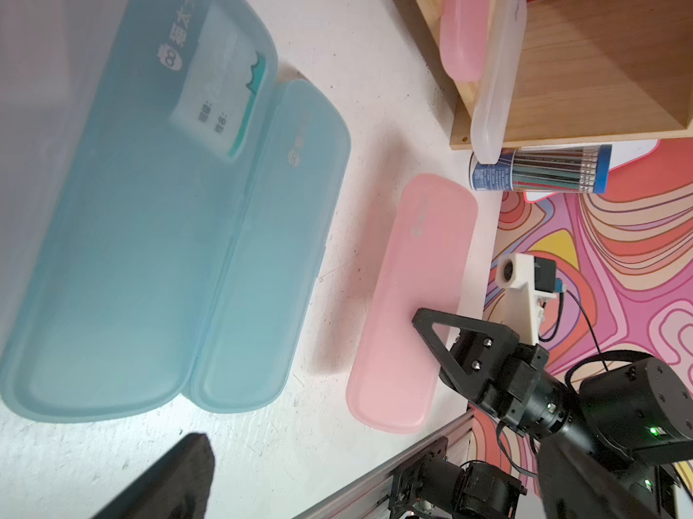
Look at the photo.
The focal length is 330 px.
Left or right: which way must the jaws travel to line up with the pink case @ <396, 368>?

Looks like right.

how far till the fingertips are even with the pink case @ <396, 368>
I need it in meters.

Around 0.155 meters forward.

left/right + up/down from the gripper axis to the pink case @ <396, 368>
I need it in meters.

It's 0.011 meters right and 0.112 meters down in the gripper's frame.

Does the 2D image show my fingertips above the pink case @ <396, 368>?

No.

